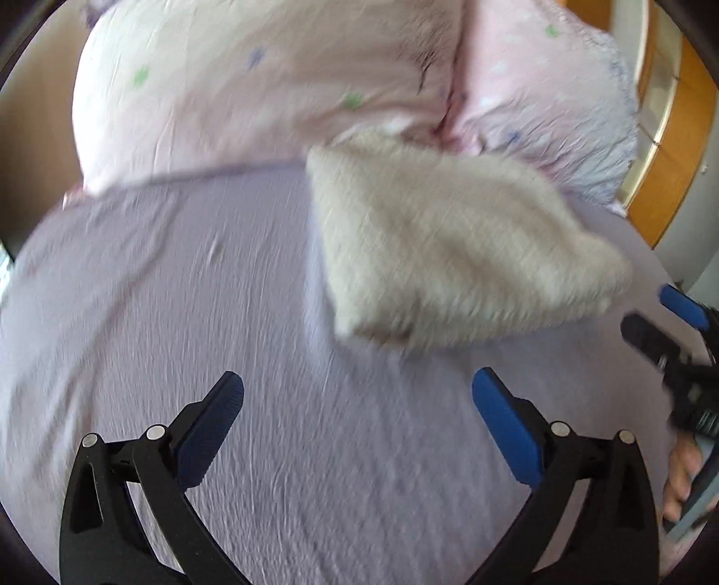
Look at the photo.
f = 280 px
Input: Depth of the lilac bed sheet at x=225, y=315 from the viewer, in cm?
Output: 14.9
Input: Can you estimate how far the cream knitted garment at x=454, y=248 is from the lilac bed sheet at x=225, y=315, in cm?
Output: 13.6
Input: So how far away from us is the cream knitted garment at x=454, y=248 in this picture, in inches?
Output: 5.7
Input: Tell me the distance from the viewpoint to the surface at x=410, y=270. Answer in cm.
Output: 13.3
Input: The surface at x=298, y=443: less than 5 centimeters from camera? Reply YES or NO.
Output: NO
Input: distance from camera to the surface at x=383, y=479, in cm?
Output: 10.3
